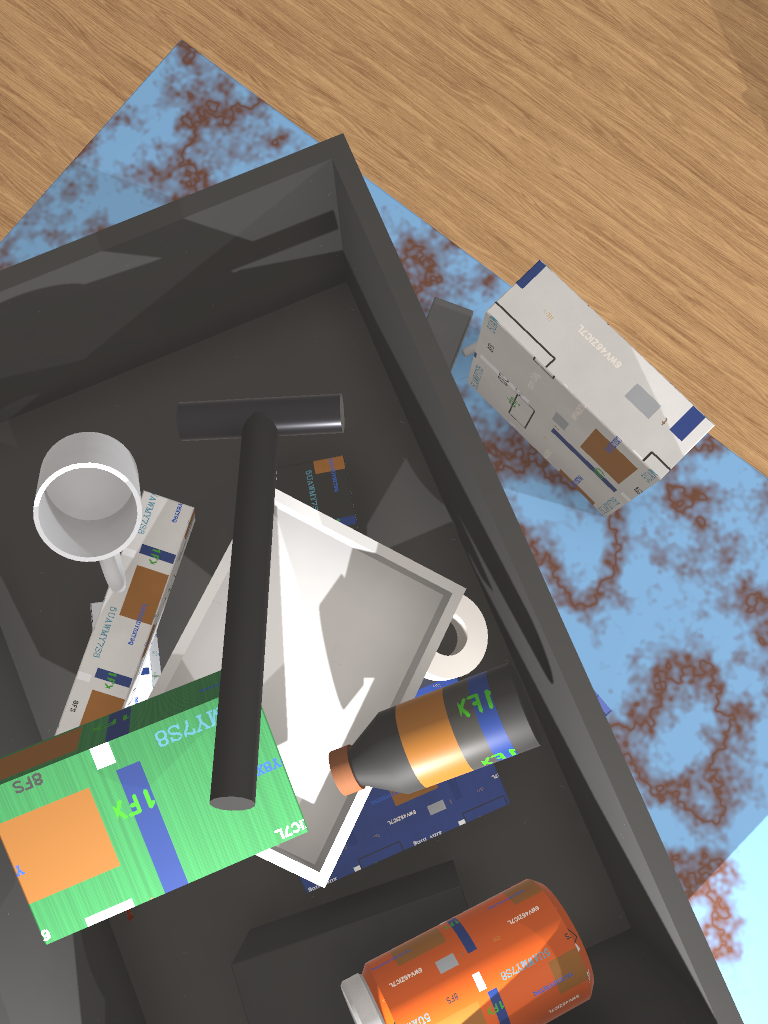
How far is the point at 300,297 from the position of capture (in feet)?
2.877

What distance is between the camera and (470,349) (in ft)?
2.859

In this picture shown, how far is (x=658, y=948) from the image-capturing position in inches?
27.72

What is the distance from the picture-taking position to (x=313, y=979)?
70.8 cm

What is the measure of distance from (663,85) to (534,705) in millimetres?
1288

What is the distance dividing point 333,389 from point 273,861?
0.387m

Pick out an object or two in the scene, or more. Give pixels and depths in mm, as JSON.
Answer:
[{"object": "box", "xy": [581, 392], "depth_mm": 691}]

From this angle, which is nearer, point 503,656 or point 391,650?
point 391,650

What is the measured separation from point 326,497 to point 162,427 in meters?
0.157

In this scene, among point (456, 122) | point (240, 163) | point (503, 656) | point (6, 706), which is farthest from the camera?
point (456, 122)

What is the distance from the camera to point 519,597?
66.3cm

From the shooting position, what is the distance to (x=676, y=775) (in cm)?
82.6

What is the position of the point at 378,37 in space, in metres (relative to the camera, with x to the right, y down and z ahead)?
(-0.009, -0.794, 1.733)

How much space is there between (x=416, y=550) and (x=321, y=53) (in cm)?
119.4

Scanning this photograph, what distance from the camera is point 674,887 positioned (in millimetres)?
603

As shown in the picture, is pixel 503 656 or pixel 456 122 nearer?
pixel 503 656

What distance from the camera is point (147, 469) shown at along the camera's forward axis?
863 millimetres

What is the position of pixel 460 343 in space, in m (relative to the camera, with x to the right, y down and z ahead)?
(0.063, -0.140, 0.857)
